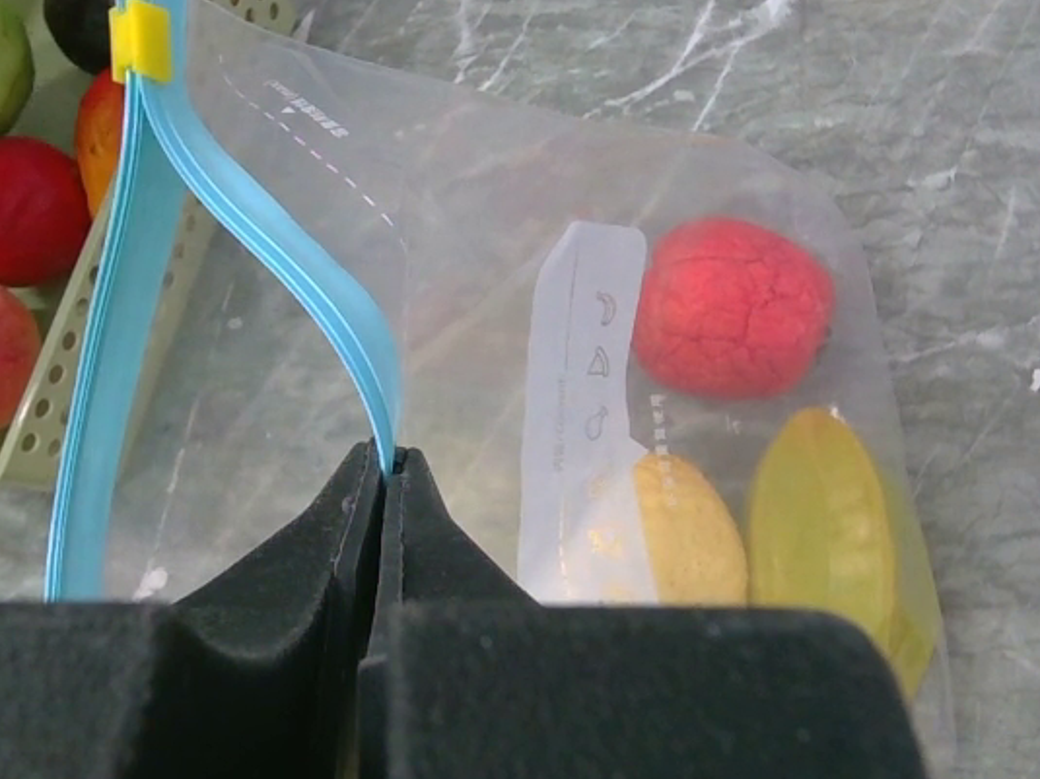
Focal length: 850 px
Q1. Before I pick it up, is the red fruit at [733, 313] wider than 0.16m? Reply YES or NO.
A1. NO

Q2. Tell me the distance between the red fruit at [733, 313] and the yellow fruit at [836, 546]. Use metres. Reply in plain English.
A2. The distance of the red fruit at [733, 313] from the yellow fruit at [836, 546] is about 0.081m.

